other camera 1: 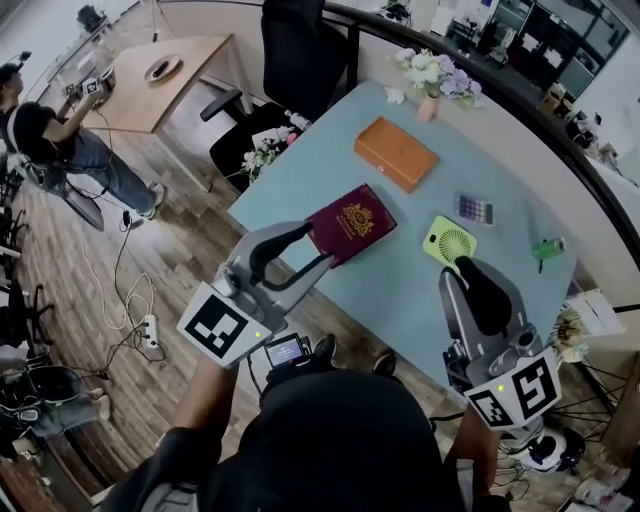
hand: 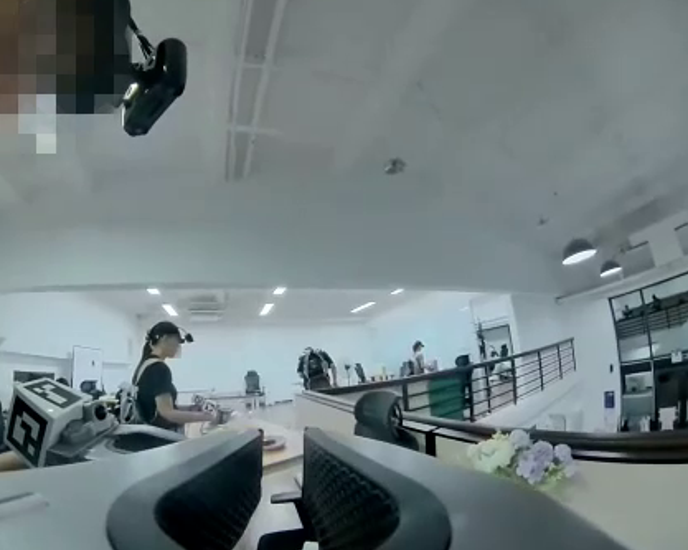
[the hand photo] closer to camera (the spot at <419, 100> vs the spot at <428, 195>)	The spot at <419, 100>
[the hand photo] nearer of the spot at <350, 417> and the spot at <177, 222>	The spot at <350, 417>
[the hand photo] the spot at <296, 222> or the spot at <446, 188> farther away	The spot at <446, 188>
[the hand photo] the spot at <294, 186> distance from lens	2.83 m
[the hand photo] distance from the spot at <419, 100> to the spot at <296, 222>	1.78 m
